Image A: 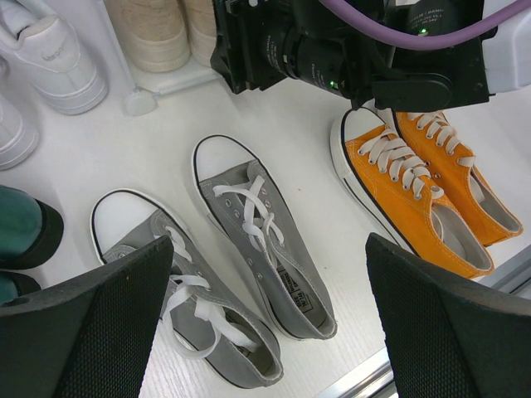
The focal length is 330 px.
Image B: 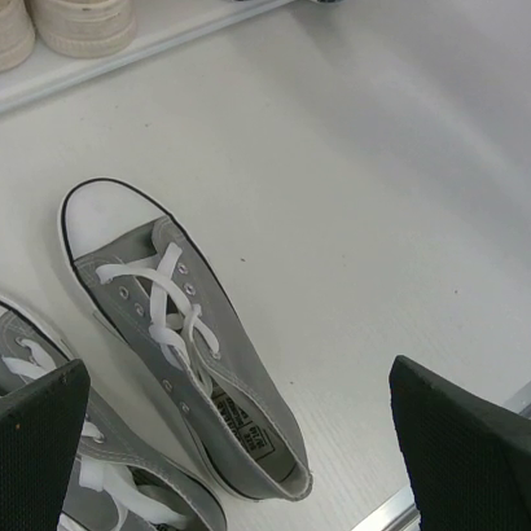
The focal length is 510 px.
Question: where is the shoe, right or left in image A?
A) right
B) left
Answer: A

